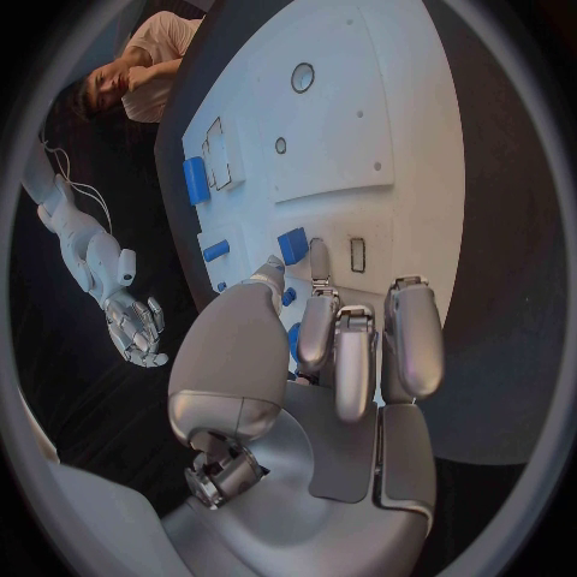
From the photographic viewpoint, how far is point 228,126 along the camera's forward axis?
0.148m

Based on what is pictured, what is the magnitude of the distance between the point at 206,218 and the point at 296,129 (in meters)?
0.222

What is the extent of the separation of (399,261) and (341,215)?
0.055 m

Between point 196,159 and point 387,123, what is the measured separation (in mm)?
256

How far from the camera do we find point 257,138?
146mm

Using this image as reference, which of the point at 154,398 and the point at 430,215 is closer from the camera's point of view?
the point at 430,215

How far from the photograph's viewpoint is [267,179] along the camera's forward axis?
15.9 cm

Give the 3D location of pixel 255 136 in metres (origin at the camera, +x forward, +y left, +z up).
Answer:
(0.147, 0.038, 0.132)

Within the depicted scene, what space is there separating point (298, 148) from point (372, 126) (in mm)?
62

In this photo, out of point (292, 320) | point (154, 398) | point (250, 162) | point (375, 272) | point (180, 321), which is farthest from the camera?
point (180, 321)

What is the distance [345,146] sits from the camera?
0.100 meters

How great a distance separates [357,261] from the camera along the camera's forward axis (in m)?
0.129

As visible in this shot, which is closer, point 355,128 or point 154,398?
point 355,128

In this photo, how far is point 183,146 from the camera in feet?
0.785

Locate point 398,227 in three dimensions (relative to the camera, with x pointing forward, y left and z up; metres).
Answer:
(0.105, -0.080, 0.037)

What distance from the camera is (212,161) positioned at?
0.605 ft

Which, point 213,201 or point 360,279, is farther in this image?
point 213,201

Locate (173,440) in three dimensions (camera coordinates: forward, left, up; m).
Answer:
(0.511, 0.530, -0.547)

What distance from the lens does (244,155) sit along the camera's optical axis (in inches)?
6.52

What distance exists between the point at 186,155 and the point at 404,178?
0.350 m

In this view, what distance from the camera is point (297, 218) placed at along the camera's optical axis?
0.152m

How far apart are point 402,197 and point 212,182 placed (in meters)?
0.231

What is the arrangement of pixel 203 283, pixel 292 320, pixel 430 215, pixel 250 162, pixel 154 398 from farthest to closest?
pixel 154 398, pixel 203 283, pixel 292 320, pixel 250 162, pixel 430 215
